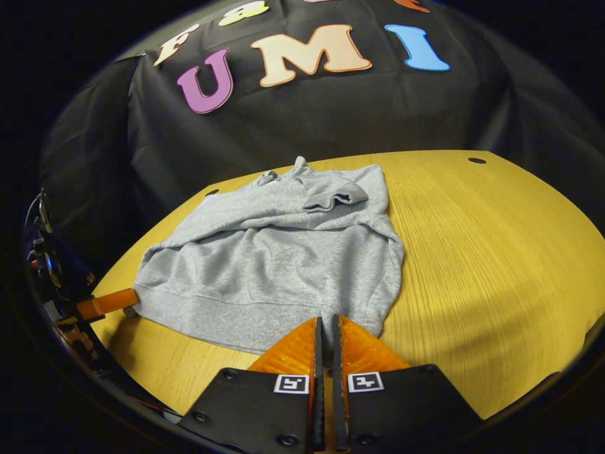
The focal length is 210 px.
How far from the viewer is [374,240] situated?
22.6cm

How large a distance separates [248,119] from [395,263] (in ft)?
2.291

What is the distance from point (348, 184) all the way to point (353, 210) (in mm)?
52

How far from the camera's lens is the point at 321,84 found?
489 mm

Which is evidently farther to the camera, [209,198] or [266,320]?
[209,198]

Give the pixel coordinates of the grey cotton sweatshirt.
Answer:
(275, 258)

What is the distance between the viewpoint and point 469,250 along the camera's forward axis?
172 mm

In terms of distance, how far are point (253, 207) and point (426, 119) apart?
619 mm

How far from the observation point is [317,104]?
540mm

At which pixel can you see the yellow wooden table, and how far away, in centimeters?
[490,251], 15.7 centimeters

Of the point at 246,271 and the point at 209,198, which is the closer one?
the point at 246,271

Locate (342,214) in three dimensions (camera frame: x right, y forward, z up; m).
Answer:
(0.056, 0.279, 0.020)

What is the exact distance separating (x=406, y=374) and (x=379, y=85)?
72.4 centimetres

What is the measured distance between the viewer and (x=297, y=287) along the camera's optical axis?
0.193 m

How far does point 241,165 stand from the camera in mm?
737

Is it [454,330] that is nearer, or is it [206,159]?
[454,330]

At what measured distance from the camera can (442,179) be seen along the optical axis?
0.338 metres

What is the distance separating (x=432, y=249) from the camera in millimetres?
195

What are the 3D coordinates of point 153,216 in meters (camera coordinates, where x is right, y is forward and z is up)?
(-0.825, 0.886, 0.071)
